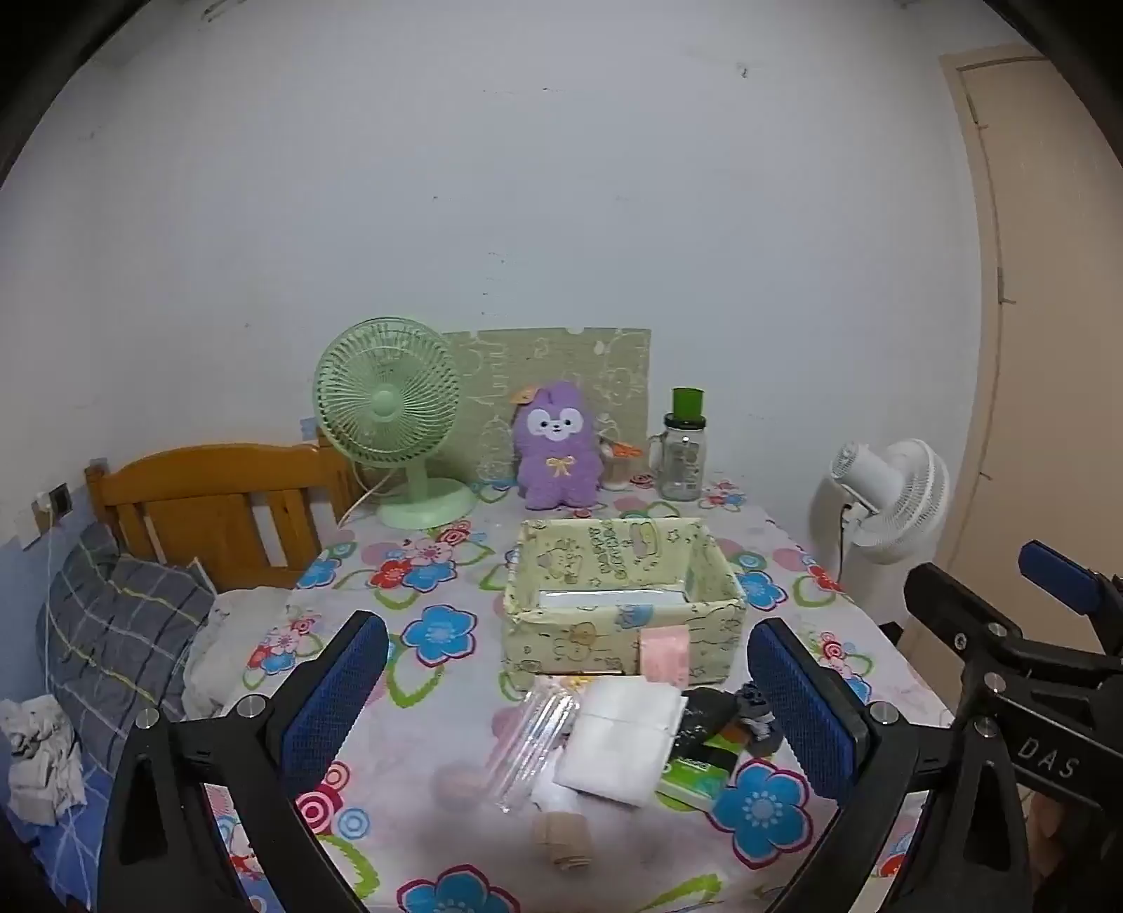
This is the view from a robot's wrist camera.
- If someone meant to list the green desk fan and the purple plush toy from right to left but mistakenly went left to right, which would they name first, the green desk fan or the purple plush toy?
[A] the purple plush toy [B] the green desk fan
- [B] the green desk fan
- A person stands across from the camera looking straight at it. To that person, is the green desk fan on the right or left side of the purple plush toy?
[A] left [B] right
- [B] right
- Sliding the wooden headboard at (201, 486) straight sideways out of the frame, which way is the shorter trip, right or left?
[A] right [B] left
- [B] left
